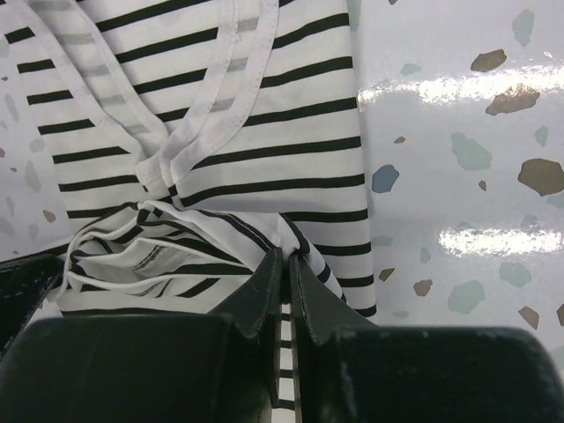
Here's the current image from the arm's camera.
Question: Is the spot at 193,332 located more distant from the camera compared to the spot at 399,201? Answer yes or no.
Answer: No

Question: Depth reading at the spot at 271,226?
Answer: 6.0 inches

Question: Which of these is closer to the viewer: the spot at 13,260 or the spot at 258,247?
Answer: The spot at 258,247

